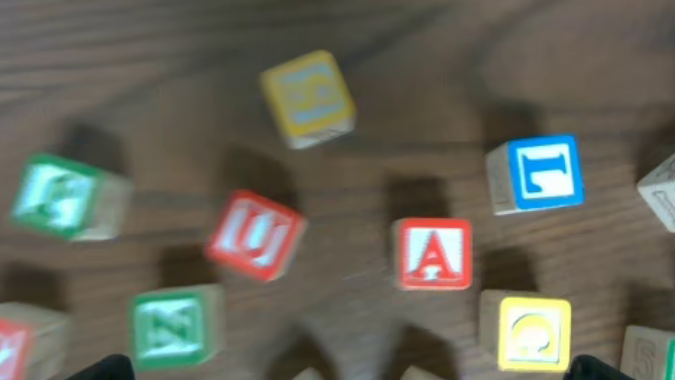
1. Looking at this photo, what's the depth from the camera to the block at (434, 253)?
Approximately 194 mm
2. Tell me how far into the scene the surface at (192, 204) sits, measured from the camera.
Approximately 226 mm
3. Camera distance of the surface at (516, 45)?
Approximately 236 mm
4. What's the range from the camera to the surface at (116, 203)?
Approximately 216 mm
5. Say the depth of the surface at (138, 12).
Approximately 237 mm
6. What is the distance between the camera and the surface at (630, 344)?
Approximately 214 mm
